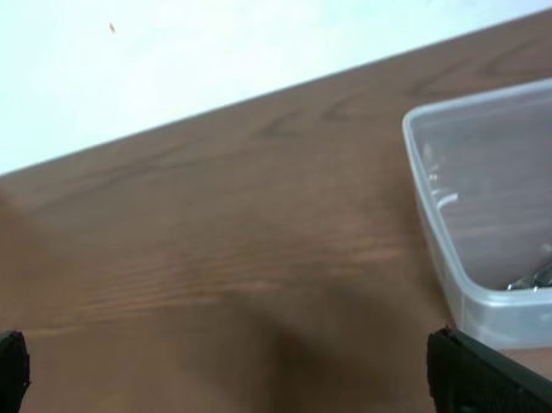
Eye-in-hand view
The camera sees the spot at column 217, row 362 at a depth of 343 mm.
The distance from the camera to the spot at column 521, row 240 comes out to 357 mm.
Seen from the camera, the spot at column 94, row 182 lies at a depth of 585 mm.
